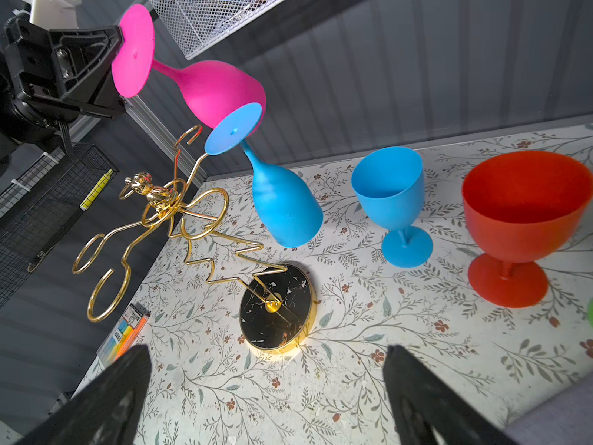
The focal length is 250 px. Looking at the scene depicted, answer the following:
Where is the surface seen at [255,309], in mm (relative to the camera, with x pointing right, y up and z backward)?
(-80, -154, -472)

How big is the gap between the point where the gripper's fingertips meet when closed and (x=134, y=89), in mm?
245

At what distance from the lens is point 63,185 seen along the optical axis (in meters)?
0.582

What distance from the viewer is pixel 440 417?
0.071 m

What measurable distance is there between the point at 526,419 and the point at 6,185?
95.2 cm

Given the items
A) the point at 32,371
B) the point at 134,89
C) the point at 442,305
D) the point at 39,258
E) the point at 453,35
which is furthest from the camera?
the point at 32,371

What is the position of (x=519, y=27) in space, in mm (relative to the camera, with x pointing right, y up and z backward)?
(316, 262, -394)

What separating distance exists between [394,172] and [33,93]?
426 mm

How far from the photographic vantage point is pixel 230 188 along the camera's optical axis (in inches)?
31.49

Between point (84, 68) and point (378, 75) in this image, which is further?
point (378, 75)

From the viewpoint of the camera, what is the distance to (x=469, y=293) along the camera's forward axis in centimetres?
36.6

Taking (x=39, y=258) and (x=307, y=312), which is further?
(x=39, y=258)

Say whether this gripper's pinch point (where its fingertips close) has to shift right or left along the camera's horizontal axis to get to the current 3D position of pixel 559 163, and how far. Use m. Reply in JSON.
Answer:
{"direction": "right", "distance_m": 0.243}

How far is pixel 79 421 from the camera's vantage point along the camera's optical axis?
0.056 m

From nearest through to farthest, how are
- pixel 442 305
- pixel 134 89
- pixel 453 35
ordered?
1. pixel 134 89
2. pixel 442 305
3. pixel 453 35

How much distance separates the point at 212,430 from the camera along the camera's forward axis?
1.311ft

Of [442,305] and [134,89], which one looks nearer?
[134,89]

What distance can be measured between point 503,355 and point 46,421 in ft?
1.333

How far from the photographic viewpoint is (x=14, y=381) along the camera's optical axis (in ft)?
1.735

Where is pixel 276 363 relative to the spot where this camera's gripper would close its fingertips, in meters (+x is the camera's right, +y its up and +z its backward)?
(-0.024, -0.172, -0.324)

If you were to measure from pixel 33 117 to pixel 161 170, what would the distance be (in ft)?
2.025

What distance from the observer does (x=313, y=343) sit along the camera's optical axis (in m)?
0.413

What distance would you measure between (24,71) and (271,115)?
0.495 metres

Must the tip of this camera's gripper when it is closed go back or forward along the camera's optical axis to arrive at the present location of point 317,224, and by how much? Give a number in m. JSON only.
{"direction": "forward", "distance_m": 0.251}

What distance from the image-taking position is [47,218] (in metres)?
0.505

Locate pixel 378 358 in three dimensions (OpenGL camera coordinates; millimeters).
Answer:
(111, -175, -366)

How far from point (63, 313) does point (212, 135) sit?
0.704 metres
